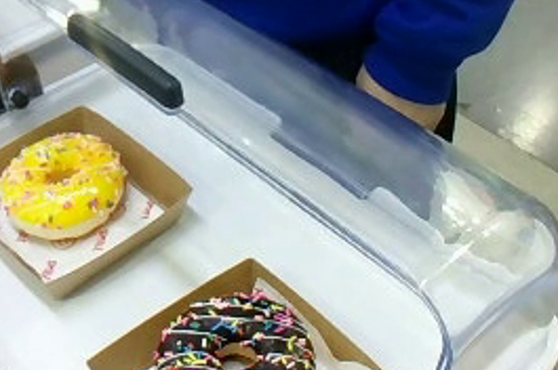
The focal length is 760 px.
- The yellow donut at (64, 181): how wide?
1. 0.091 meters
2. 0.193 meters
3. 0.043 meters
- 1
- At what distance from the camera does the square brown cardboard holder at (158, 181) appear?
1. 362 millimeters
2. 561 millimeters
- 2
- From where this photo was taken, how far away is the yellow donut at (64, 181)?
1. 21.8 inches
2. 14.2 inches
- 1
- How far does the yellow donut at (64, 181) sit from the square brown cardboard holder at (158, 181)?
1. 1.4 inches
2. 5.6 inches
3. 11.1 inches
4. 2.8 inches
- 4
